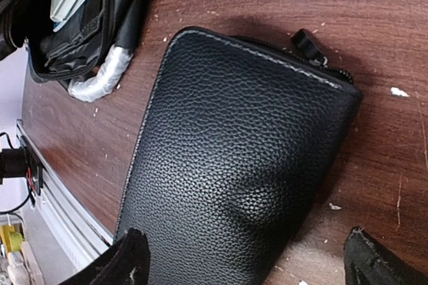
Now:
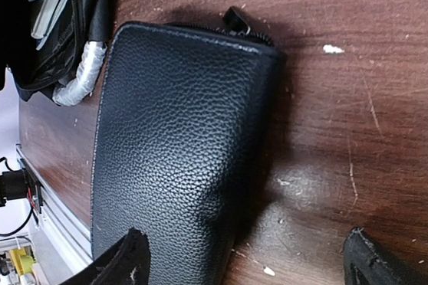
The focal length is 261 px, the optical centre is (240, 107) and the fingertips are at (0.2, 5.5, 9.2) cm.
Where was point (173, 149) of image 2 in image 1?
[239, 169]
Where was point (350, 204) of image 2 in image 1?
[392, 231]
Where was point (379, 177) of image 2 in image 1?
[421, 210]
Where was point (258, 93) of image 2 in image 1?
[337, 129]
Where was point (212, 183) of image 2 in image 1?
[278, 208]
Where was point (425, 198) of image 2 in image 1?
out of view
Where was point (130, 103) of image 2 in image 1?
[189, 116]
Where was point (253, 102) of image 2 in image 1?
[332, 137]
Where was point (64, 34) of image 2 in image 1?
[87, 26]
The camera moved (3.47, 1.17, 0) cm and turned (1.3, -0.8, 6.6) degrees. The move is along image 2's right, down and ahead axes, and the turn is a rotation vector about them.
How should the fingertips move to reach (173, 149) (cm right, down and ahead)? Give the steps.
Match in image 1: (239, 169)
Lens distortion: small
With the camera's turn undone = (239, 169) rotated by (-1.3, 0.8, -6.6) degrees = (250, 175)
Disparity in x = 250 - 173 = 77 px
Pixels from centre = 250 - 240 = 10 px
Depth = (focal length * move right - pixels from centre * move ahead) / disparity = (261 * 3.47 - 10 * 0) / 77 = (905.67 - 0) / 77 = 905.67 / 77 = 11.8 cm
Right of the camera ≈ -3.2 cm
Down from the camera ≈ 2.0 cm
From the fingertips = (right, down, depth) - fingertips = (-3.2, 2.0, 11.8) - (0.2, 5.5, 9.2) = (-3.4, -3.5, 2.6) cm
Would closing now pinch that exact spot? no
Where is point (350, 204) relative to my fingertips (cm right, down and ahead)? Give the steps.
Match in image 1: (392, 231)
Lens distortion: too large to triangulate
Depth ≈ 9.9 cm
Right of the camera ≈ 4.7 cm
Down from the camera ≈ 4.2 cm
From the fingertips = (right, down, depth) - fingertips = (4.7, 4.2, 9.9) - (0.2, 5.5, 9.2) = (4.5, -1.3, 0.7) cm
Would closing now pinch that exact spot? maybe
